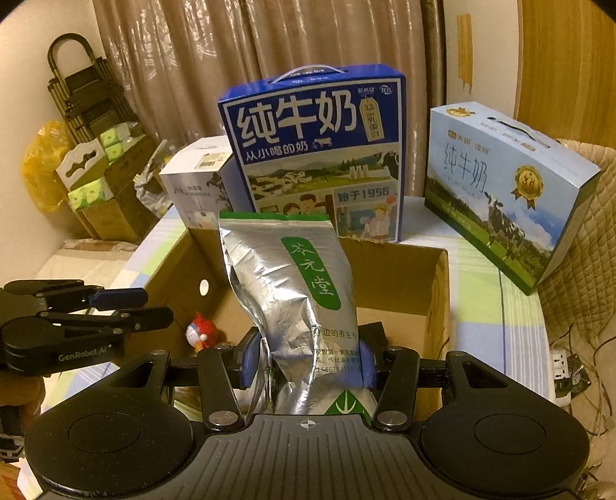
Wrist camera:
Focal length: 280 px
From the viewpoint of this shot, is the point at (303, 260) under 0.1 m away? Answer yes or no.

no

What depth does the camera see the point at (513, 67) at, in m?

0.316

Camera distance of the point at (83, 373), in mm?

377

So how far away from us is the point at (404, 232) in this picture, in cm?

49.0

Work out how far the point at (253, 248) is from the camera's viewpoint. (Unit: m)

0.144

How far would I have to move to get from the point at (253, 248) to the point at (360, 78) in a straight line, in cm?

26.4

